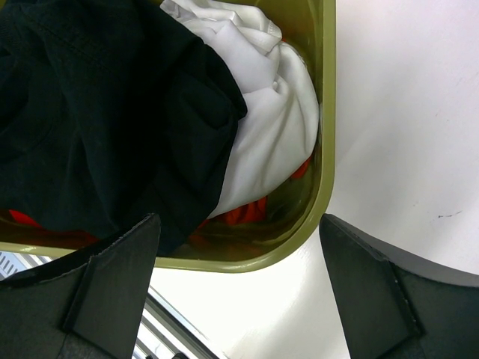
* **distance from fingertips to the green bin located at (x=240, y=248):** 4.0 inches
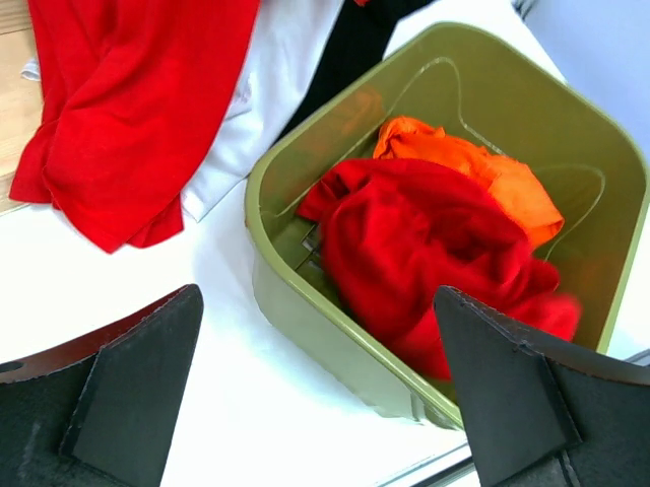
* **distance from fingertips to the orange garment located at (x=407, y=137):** 13.4 inches
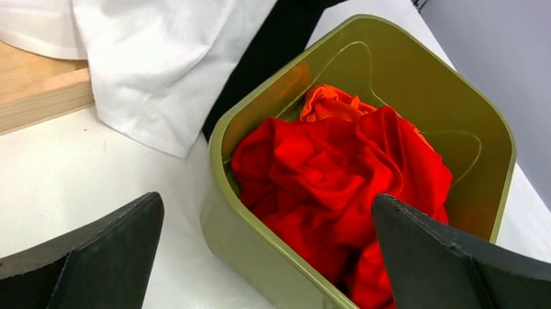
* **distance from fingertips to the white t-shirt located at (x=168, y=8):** 15.7 inches
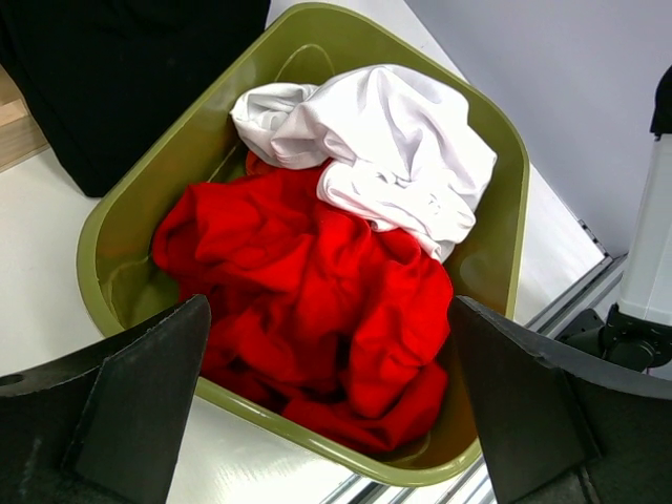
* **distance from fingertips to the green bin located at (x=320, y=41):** 14.2 inches
